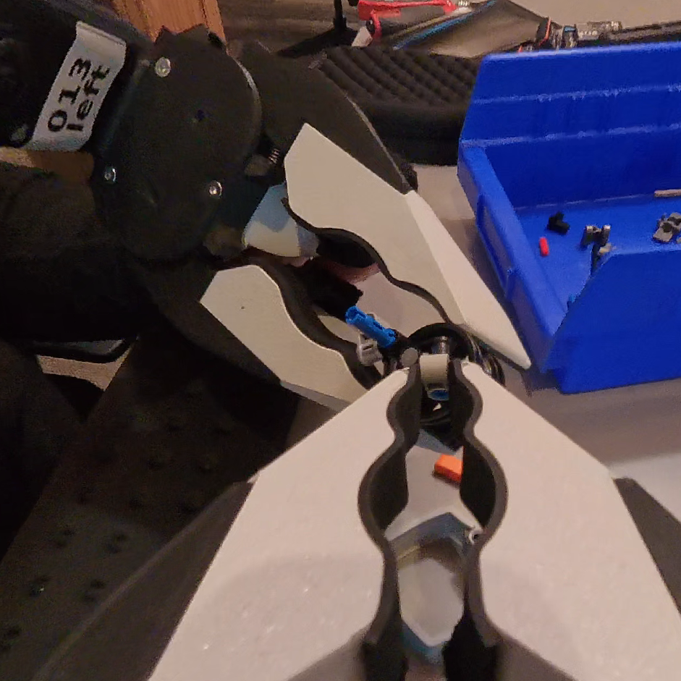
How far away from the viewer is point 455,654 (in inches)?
8.42

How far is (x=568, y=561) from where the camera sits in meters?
0.072

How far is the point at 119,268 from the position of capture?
0.378 meters

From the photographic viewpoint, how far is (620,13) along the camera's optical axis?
786 mm

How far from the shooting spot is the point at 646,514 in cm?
7.8

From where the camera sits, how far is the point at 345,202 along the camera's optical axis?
193mm

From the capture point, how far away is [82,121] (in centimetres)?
21.4

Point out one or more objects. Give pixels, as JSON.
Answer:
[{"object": "grey connector", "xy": [432, 370]}]

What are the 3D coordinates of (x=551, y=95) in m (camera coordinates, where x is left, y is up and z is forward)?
(-0.145, 0.158, 0.398)

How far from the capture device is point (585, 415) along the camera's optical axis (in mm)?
298

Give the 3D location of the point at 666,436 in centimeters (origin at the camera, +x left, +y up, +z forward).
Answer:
(-17.5, -5.2, 28.1)
